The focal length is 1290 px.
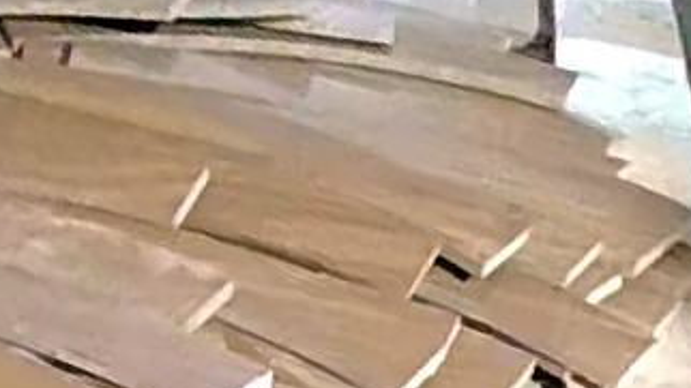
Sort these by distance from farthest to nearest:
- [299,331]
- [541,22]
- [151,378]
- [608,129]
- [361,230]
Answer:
[541,22], [608,129], [361,230], [299,331], [151,378]

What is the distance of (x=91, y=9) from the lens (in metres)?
1.123

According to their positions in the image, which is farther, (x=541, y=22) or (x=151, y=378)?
(x=541, y=22)

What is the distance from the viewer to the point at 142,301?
0.684 metres

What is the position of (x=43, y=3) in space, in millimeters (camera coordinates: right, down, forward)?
(-258, -164, 1094)

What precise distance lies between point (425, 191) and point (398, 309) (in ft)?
0.447

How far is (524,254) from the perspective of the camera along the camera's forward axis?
78.8 centimetres

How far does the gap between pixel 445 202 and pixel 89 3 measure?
1.447 feet

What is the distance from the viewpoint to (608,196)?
2.898 ft

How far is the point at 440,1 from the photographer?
1193mm

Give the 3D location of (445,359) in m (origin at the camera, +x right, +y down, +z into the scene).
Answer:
(0.054, 0.091, 0.712)

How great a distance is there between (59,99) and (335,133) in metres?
0.193

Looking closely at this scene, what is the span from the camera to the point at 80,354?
631mm

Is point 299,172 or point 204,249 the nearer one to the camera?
point 204,249

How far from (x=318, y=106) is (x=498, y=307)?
22.5 centimetres

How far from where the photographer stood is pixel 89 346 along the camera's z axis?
640 mm

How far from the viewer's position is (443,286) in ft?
2.469

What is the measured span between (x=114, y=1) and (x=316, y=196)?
16.81 inches

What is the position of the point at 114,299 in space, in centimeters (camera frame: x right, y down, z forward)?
(-12.4, 5.6, 68.3)

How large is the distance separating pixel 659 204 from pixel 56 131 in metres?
0.399

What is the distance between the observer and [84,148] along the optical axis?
82.8 centimetres

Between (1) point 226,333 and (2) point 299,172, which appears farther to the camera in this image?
(2) point 299,172

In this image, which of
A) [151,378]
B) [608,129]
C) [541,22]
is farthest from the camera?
[541,22]
